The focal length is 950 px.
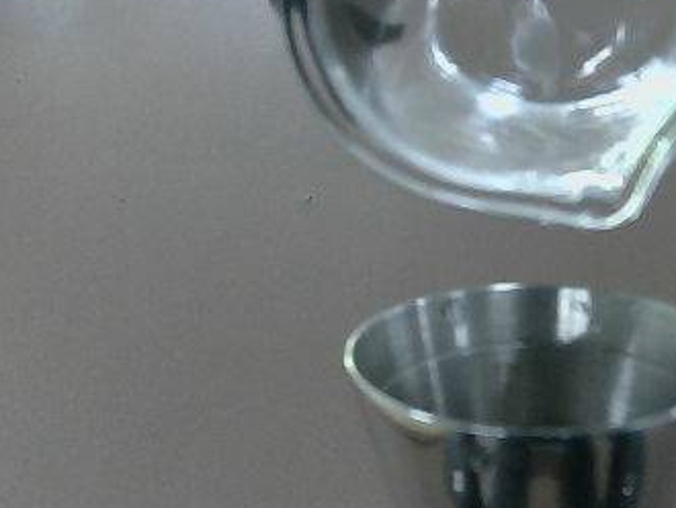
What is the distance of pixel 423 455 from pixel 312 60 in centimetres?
5.0

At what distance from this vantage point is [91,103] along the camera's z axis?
1.867 feet

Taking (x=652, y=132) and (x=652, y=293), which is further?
(x=652, y=293)

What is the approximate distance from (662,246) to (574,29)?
11.24 inches

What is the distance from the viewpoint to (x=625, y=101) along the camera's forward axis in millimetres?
118

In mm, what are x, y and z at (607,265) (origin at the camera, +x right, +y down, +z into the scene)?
(111, 5, 384)

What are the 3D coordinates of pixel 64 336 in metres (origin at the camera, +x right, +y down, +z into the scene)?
(-0.112, 0.034, 0.417)

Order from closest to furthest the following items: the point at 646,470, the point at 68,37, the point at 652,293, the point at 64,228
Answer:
the point at 646,470 → the point at 652,293 → the point at 64,228 → the point at 68,37

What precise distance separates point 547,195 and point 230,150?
15.56 inches

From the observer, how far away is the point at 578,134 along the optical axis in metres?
0.12

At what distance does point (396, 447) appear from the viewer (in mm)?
117

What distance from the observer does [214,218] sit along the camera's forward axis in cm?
46.1

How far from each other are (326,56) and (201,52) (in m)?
0.49

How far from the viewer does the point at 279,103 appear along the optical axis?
530 mm

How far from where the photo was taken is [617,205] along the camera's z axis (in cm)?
11.4

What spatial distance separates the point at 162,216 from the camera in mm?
470

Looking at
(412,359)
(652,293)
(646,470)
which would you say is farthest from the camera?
(652,293)

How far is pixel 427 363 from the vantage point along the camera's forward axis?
0.14m

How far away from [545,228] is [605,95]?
29.3 centimetres

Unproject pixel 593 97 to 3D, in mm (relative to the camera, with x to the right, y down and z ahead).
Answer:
(33, -20, 120)

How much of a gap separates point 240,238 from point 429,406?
12.12 inches

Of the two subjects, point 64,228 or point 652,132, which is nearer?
point 652,132

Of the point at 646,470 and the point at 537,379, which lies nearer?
the point at 646,470
